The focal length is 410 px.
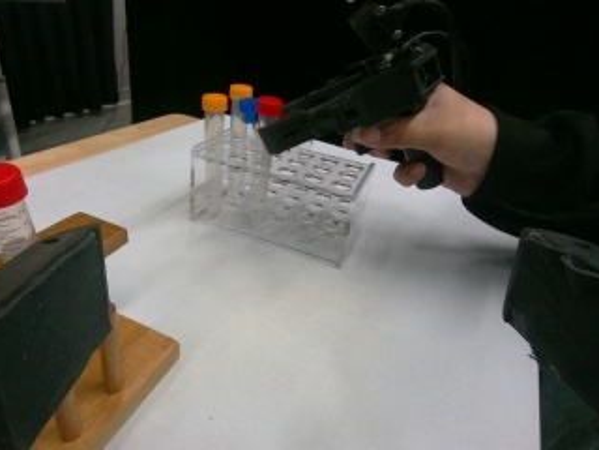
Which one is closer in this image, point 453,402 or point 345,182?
point 453,402

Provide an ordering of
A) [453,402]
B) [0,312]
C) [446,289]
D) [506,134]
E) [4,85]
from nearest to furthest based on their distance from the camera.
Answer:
1. [0,312]
2. [453,402]
3. [506,134]
4. [446,289]
5. [4,85]

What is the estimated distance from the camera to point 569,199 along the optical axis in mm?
330

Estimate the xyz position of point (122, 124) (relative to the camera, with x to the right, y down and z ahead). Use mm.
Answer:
(-1038, -588, 2307)

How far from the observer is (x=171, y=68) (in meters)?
1.395

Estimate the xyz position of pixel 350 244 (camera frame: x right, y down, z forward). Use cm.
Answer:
(4.7, 1.8, 38.6)

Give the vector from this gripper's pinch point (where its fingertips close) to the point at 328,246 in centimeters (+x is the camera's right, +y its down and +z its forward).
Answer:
(2.4, 1.1, 24.6)

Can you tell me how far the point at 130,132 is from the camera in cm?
62.3

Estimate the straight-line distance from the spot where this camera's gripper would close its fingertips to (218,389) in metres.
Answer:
0.160

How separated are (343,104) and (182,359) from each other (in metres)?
0.199

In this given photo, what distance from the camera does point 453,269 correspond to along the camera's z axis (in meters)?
0.388

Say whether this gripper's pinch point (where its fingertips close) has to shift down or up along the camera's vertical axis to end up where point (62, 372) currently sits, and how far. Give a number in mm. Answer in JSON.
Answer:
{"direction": "down", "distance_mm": 19}

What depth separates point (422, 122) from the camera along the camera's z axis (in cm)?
30.9

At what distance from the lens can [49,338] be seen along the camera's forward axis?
6.7 centimetres

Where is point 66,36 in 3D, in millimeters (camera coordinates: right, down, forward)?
(-1248, -1009, 2074)

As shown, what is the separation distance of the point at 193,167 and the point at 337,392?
0.736ft

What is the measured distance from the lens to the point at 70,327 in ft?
0.240

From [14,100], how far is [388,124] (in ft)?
7.585

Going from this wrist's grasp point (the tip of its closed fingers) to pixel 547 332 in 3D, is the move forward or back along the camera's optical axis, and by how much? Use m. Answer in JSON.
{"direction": "back", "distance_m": 0.037}

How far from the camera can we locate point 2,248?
16.3 centimetres

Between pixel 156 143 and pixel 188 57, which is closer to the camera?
pixel 156 143

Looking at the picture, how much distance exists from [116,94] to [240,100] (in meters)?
2.525

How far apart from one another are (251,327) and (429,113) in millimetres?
203

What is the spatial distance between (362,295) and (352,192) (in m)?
0.084

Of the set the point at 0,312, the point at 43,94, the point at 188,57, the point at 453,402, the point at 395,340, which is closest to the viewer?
the point at 0,312

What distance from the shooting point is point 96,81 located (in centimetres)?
233.9

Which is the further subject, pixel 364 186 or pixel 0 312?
pixel 364 186
